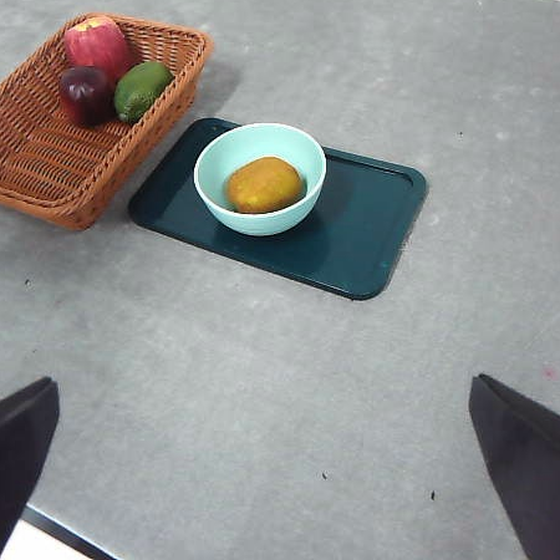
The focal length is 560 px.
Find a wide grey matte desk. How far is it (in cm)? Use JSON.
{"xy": [229, 385], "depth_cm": 44.6}
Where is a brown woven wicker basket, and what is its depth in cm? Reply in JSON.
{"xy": [16, 163], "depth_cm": 61.1}
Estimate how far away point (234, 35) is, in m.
0.74
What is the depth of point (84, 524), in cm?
39.3
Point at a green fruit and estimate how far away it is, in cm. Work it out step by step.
Position in the image: (142, 90)
Edges: (117, 114), (161, 63)
Apparent span = sqrt((161 - 117)**2 + (114 - 63)**2) = 67 px
Physical span ~ 7.4 cm
Depth = focal length * physical span / apparent span = 560 * 7.4 / 67 = 61.9 cm
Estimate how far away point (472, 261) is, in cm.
49.7
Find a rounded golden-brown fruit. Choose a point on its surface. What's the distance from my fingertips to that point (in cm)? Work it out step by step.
Where the fingertips would meet: pixel (268, 394), depth ~ 12.3 cm
Rounded golden-brown fruit: pixel (265, 183), depth ~ 50.8 cm
Ahead = object depth - fingertip depth = 50.8 - 12.3 = 38.5 cm
Right of the fingertips ~ 0.1 cm
Down from the fingertips ~ -9.9 cm
Distance = sqrt(ahead**2 + right**2 + down**2) = sqrt(38.5**2 + 0.1**2 + (-9.9)**2) = 39.8 cm
